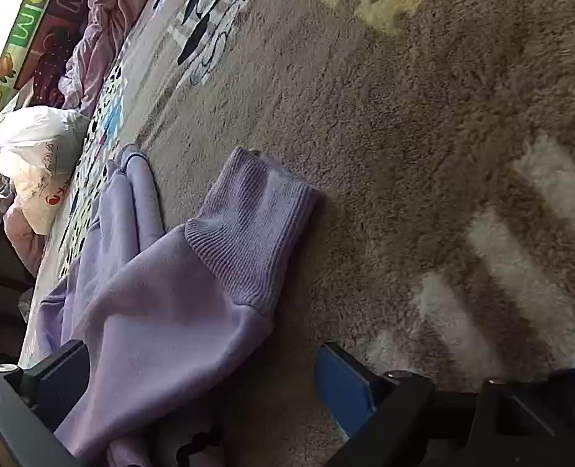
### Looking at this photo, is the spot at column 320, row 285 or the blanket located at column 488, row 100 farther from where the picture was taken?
The spot at column 320, row 285.

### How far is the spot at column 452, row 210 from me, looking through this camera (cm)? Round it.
About 12 centimetres.

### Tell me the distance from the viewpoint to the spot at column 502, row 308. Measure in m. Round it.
About 0.10 metres.

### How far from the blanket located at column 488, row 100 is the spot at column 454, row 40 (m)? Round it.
About 0.03 metres.

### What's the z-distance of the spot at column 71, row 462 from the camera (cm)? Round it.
About 6 centimetres.

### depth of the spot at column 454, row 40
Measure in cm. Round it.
About 14 centimetres.

